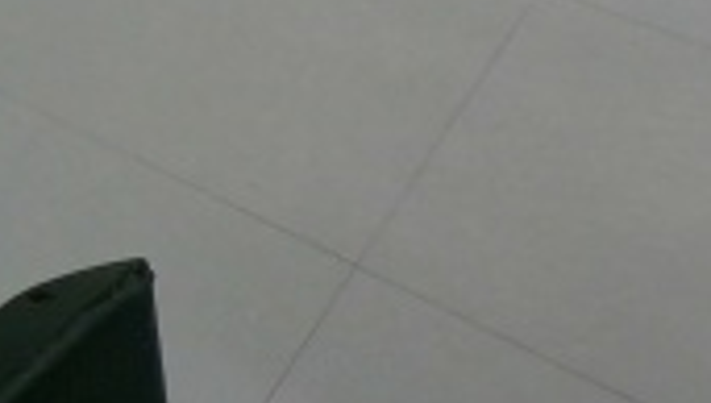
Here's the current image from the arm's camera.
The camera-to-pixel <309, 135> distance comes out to 9 inches.
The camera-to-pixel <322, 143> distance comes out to 9 inches.
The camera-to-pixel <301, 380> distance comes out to 8 inches.
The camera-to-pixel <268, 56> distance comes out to 10 inches.
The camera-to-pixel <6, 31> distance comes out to 11 inches.
